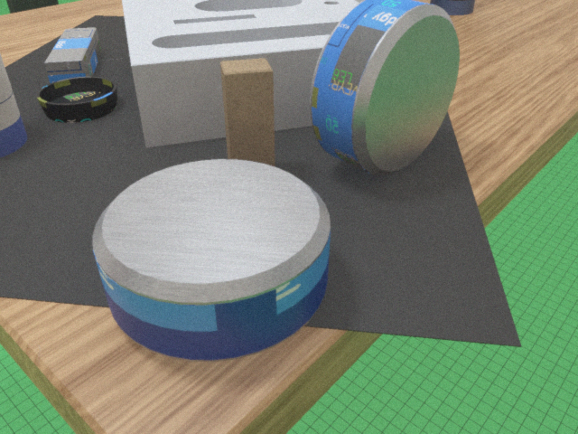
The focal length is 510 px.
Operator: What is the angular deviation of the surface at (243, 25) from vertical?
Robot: 89 degrees
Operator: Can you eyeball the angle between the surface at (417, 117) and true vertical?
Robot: 0 degrees
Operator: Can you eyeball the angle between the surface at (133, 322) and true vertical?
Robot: 0 degrees
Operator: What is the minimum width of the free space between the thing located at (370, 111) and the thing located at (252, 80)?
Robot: 18 millimeters
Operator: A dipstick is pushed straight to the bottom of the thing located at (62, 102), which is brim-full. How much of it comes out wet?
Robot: 10 millimeters
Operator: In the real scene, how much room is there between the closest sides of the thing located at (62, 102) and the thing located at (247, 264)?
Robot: 140 millimeters
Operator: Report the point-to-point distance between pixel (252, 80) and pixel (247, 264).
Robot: 111 millimeters
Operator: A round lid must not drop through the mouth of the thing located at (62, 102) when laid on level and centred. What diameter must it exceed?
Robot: 47 millimeters
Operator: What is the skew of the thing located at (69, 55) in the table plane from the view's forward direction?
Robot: 11 degrees
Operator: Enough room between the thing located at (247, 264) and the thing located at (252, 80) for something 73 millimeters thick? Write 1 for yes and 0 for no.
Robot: 0
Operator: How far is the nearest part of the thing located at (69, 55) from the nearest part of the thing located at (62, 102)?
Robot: 12 millimeters
